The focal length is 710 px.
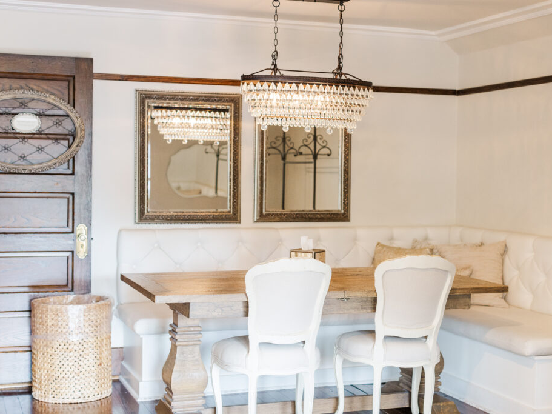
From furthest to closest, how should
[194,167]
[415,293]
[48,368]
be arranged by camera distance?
[194,167] > [48,368] > [415,293]

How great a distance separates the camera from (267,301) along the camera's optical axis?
3.34 metres

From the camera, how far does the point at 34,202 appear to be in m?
4.72

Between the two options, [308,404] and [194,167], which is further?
[194,167]

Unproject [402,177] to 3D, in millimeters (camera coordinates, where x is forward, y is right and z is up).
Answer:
(5675, 1009, 237)

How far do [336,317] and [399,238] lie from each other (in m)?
1.10

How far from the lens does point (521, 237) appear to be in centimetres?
480

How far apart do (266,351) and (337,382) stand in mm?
533

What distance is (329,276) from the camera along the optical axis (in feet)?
11.2

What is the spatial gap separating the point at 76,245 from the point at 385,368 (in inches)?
87.1

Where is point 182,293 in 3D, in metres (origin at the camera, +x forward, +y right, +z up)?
(3.40, -0.44, -0.41)

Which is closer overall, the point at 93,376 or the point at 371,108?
the point at 93,376

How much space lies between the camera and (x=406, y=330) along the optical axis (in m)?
3.60

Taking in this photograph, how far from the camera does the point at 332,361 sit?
466cm

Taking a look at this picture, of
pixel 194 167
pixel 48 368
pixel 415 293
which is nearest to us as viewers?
pixel 415 293

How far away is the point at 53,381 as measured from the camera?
427cm

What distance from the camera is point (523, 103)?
5088mm

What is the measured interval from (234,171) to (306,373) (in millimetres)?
2046

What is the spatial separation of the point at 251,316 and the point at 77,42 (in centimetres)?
251

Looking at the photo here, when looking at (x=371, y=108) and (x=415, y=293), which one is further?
(x=371, y=108)

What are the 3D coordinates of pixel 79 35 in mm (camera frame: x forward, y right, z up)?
(4829, -1328, 1156)

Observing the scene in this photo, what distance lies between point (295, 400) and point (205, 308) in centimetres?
81

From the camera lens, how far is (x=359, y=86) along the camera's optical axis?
12.4ft
